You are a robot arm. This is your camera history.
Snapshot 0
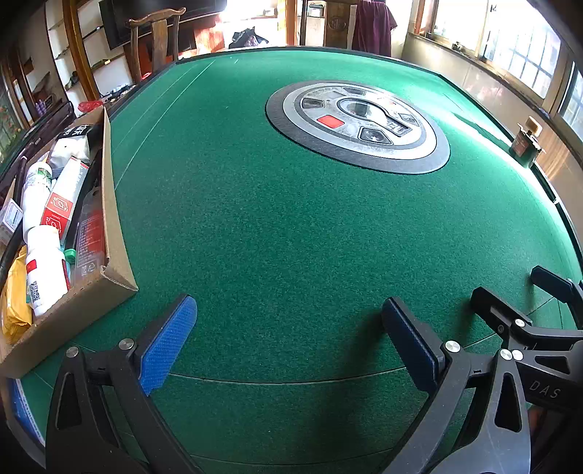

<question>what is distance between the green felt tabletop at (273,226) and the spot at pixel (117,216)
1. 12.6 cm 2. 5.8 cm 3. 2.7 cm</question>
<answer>1</answer>
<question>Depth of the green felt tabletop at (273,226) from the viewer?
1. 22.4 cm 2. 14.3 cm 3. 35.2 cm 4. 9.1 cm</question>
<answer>2</answer>
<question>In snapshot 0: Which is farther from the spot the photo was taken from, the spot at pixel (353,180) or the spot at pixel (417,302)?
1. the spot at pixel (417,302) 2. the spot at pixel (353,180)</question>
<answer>2</answer>
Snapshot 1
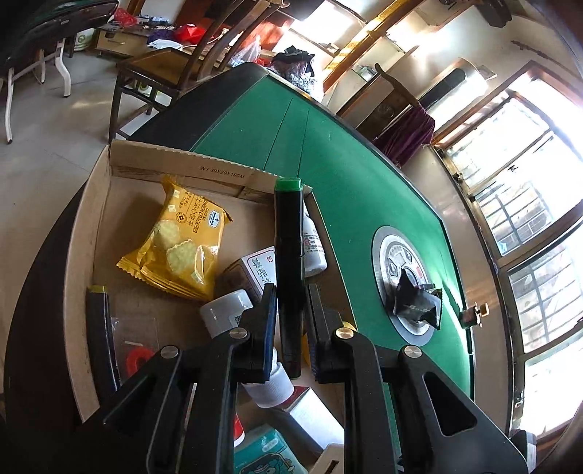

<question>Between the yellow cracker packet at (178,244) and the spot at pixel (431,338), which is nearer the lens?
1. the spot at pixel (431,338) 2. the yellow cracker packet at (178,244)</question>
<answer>2</answer>
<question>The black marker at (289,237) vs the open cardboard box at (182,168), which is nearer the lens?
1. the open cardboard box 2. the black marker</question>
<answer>2</answer>
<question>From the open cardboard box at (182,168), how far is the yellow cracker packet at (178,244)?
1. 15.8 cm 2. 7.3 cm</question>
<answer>2</answer>
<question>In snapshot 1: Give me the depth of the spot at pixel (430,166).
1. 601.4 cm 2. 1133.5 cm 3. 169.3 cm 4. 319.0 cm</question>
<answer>3</answer>
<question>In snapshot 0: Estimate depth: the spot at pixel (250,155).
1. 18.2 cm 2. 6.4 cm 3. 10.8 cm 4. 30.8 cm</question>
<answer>1</answer>
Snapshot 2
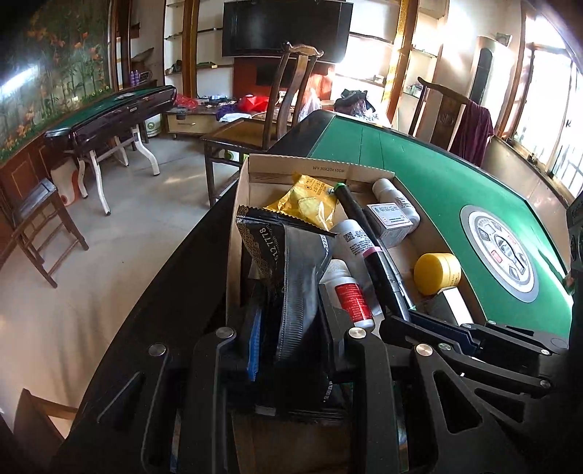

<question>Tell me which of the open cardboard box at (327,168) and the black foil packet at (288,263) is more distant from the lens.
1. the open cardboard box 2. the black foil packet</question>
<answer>1</answer>
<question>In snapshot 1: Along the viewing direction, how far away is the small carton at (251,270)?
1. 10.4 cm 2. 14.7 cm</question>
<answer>2</answer>
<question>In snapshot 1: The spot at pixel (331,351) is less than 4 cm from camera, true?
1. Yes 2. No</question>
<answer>2</answer>
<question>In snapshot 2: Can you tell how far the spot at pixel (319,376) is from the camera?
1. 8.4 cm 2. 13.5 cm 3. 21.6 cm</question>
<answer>1</answer>
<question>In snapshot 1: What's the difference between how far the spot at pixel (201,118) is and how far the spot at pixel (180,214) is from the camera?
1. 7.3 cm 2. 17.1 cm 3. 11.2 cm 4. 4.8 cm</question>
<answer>3</answer>
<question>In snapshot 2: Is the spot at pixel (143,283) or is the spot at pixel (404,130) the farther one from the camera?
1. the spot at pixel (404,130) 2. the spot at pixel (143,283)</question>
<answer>1</answer>
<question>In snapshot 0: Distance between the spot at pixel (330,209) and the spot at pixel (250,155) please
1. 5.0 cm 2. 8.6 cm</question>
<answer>2</answer>
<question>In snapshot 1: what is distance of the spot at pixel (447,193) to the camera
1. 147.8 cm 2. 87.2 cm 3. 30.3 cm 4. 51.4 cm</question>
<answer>1</answer>
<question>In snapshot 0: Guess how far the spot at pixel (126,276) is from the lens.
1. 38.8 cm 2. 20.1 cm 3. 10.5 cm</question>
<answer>3</answer>
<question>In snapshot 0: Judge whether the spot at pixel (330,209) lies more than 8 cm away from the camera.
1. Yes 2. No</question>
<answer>1</answer>
